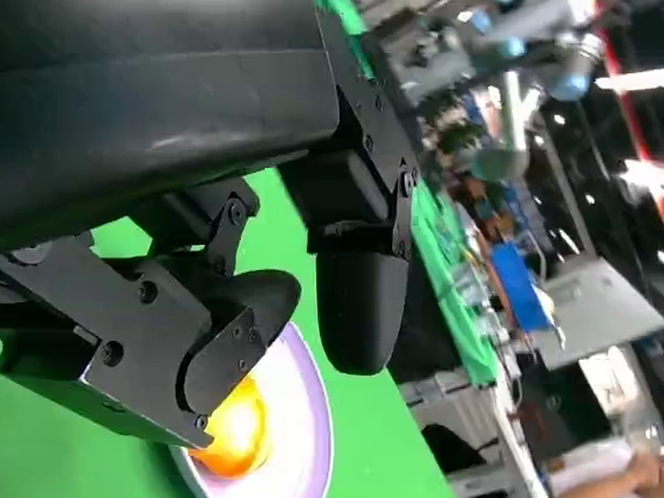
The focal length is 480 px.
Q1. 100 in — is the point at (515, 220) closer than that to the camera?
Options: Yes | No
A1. No

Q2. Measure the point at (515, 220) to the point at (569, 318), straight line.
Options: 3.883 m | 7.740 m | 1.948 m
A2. 3.883 m

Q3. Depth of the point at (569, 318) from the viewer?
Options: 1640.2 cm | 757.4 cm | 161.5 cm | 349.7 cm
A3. 161.5 cm

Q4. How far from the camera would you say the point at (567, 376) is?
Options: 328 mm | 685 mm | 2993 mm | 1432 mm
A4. 1432 mm

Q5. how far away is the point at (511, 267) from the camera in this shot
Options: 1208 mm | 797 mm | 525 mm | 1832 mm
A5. 1208 mm

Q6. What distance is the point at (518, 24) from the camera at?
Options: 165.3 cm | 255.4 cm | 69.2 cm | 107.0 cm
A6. 165.3 cm

